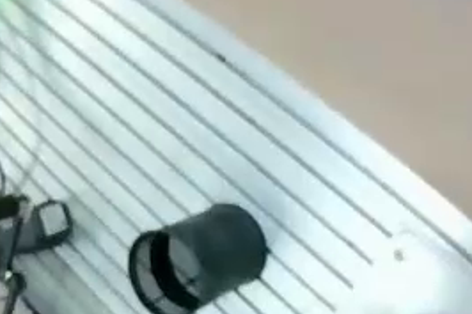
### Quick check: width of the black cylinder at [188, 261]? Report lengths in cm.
approx. 7.2 cm

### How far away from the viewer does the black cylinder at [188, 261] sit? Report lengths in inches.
approx. 20.8 in

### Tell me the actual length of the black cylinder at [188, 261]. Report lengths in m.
approx. 0.124 m

